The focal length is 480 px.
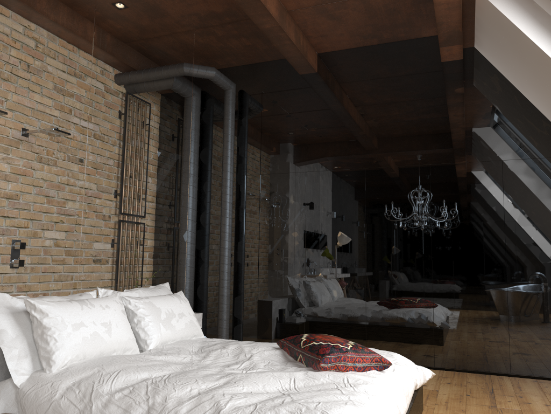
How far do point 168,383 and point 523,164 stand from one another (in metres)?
3.84

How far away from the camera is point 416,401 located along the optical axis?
288cm

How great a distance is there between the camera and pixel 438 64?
4924 millimetres

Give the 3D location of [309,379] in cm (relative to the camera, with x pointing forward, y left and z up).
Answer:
(243, -17, -88)

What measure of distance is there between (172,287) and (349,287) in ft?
5.97

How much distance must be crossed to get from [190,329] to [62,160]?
1.53 m

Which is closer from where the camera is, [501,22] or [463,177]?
[501,22]

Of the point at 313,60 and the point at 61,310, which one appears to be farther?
the point at 313,60

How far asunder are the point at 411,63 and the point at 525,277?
7.92 ft

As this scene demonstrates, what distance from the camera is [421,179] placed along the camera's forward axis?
4.86 meters

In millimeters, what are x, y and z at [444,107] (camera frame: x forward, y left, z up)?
(4852, -1721, 1009)

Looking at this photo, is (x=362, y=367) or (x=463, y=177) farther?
(x=463, y=177)

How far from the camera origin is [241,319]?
542 centimetres

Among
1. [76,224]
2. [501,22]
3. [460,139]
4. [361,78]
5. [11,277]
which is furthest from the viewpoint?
[361,78]

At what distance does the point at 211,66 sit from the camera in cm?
583

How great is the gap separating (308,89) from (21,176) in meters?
3.33

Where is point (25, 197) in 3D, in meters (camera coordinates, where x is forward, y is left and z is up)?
(3.04, 1.59, 0.06)

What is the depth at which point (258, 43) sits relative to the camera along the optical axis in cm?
522

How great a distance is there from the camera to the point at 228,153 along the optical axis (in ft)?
17.9

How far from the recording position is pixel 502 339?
442 cm

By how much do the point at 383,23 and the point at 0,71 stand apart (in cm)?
345

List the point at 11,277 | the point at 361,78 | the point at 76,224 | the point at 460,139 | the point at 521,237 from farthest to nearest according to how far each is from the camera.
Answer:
the point at 361,78 > the point at 460,139 > the point at 521,237 > the point at 76,224 > the point at 11,277

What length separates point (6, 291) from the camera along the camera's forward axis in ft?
9.51
